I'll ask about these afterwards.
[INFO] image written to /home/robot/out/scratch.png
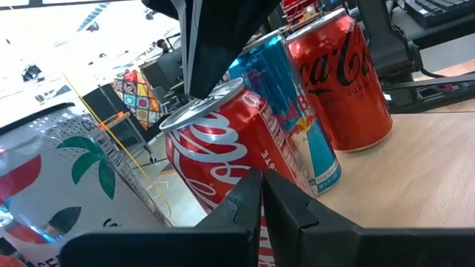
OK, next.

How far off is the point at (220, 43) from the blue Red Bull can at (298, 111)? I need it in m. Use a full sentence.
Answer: The distance of the blue Red Bull can at (298, 111) from the point at (220, 43) is about 0.078 m.
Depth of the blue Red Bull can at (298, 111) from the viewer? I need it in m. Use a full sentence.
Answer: The distance between the lens and the blue Red Bull can at (298, 111) is 0.179 m.
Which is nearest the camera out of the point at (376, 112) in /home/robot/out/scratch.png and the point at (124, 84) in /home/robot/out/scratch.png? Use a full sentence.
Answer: Comparing how far the point at (376, 112) in /home/robot/out/scratch.png and the point at (124, 84) in /home/robot/out/scratch.png are from the camera, the nearer is the point at (376, 112) in /home/robot/out/scratch.png.
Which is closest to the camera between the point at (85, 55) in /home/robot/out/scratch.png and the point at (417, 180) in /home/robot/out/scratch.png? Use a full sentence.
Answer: Of the point at (85, 55) in /home/robot/out/scratch.png and the point at (417, 180) in /home/robot/out/scratch.png, the one in front from the camera's view is the point at (417, 180) in /home/robot/out/scratch.png.
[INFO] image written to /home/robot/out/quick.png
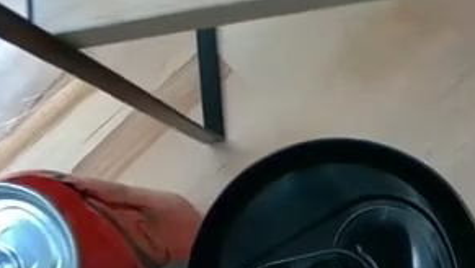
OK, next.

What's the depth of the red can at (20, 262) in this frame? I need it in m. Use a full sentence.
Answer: The camera sees the red can at (20, 262) at a depth of 0.159 m.
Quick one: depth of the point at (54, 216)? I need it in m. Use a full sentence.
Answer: Measured from the camera, the point at (54, 216) is 0.160 m away.
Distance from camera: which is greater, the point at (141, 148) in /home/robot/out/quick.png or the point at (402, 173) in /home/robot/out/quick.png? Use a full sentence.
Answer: Looking at the point at (141, 148) in /home/robot/out/quick.png and the point at (402, 173) in /home/robot/out/quick.png, the one further back is the point at (141, 148) in /home/robot/out/quick.png.
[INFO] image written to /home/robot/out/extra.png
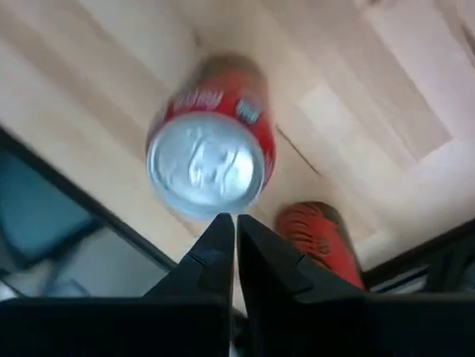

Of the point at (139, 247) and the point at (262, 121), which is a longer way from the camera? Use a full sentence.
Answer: Measured from the camera, the farther of the point at (139, 247) and the point at (262, 121) is the point at (139, 247).
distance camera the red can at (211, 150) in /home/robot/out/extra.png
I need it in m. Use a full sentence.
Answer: The red can at (211, 150) in /home/robot/out/extra.png is at a depth of 0.139 m.
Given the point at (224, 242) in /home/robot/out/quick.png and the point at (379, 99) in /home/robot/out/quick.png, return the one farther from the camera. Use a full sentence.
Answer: Between the point at (224, 242) in /home/robot/out/quick.png and the point at (379, 99) in /home/robot/out/quick.png, the more distant from the lens is the point at (379, 99) in /home/robot/out/quick.png.
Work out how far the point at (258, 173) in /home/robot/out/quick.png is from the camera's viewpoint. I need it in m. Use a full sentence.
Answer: Judging by eye, the point at (258, 173) in /home/robot/out/quick.png is 0.095 m from the camera.
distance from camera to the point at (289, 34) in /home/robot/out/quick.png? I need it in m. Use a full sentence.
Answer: The z-distance from the camera to the point at (289, 34) in /home/robot/out/quick.png is 0.283 m.
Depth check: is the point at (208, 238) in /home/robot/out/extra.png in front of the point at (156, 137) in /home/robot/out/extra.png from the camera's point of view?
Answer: Yes
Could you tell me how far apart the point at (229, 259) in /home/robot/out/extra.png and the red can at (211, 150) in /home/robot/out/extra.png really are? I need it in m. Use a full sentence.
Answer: The point at (229, 259) in /home/robot/out/extra.png and the red can at (211, 150) in /home/robot/out/extra.png are 0.074 m apart.
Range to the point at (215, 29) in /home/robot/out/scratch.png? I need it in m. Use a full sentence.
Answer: Measured from the camera, the point at (215, 29) in /home/robot/out/scratch.png is 0.128 m away.
